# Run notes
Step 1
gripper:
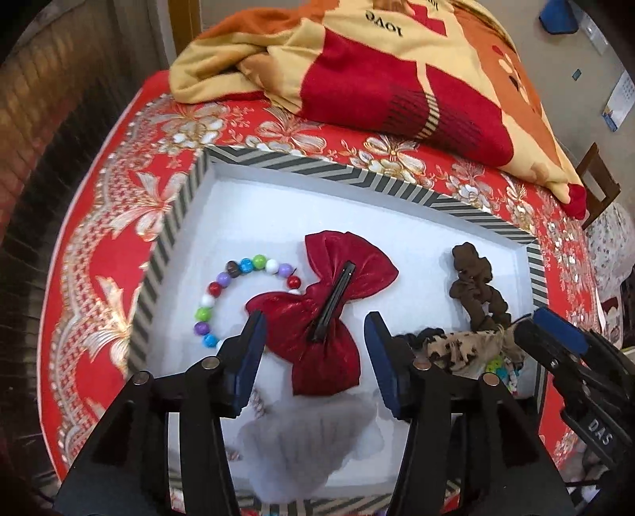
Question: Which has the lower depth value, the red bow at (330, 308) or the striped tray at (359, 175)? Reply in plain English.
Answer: It's the red bow.

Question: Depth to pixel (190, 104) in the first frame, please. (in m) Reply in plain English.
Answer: Looks like 0.214 m.

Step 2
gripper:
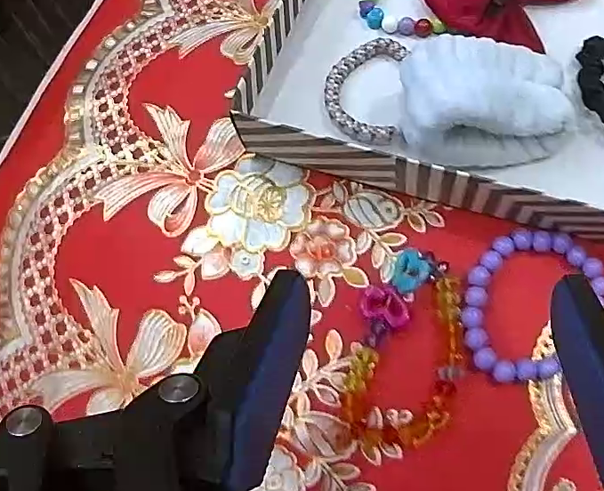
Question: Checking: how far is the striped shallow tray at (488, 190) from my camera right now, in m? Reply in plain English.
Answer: Maybe 0.211 m.

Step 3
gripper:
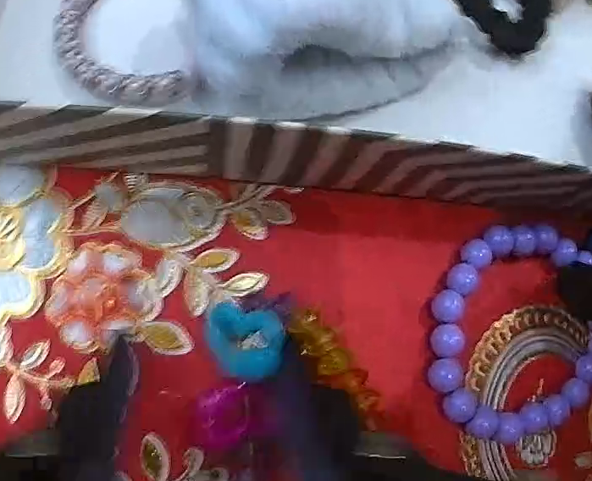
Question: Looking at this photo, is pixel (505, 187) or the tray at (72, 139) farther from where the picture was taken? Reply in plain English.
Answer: I think pixel (505, 187).

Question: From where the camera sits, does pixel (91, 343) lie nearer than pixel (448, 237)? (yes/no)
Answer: Yes

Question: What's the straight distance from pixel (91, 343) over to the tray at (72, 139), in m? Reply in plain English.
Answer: It comes to 0.052 m.

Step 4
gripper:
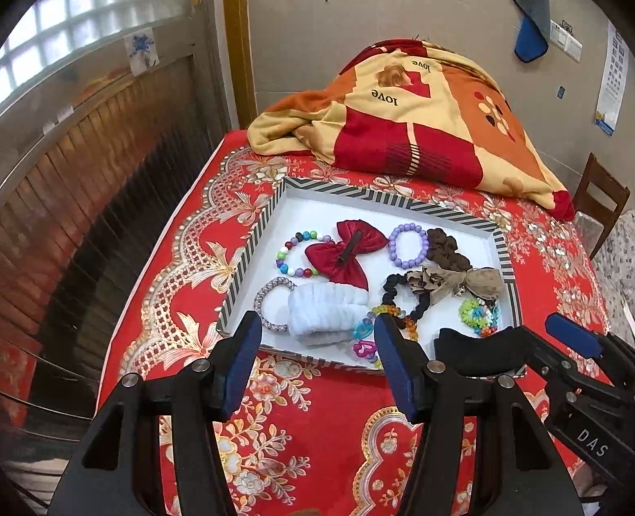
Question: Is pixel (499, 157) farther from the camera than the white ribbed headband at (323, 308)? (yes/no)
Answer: Yes

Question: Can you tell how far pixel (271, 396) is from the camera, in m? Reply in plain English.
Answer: The depth is 0.212 m.

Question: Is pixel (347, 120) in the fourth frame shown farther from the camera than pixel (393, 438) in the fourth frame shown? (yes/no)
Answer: Yes

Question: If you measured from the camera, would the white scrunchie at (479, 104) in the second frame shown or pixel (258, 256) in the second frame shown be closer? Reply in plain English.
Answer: The nearer one is the white scrunchie at (479, 104) in the second frame shown.

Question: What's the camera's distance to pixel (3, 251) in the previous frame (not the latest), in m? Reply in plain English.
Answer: 0.126 m, roughly.

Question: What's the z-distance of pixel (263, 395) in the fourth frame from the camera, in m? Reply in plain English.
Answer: It's 0.211 m away.

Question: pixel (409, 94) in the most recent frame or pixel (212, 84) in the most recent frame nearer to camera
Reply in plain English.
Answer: Pixel (409, 94) in the most recent frame is closest.

